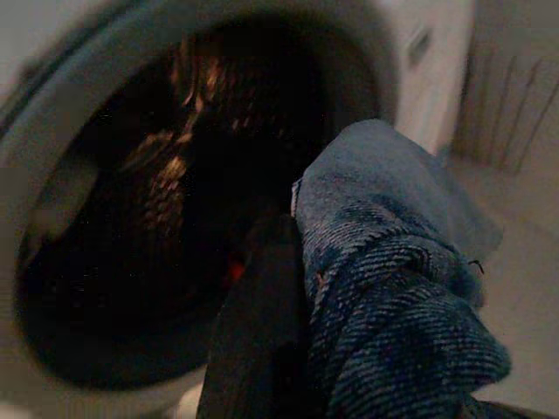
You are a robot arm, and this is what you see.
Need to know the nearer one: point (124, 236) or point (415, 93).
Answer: That would be point (415, 93).
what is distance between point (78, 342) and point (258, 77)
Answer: 46.5 cm
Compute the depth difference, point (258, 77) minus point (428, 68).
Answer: Point (258, 77) is 30.1 cm farther back.
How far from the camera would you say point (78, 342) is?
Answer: About 28.4 cm.
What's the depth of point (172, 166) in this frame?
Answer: About 66.8 cm from the camera.
